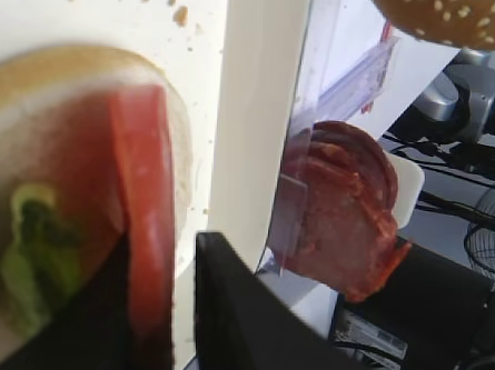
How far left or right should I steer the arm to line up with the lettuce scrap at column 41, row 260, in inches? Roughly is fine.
1 in left.
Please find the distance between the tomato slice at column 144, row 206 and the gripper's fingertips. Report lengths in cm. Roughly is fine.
3 cm.
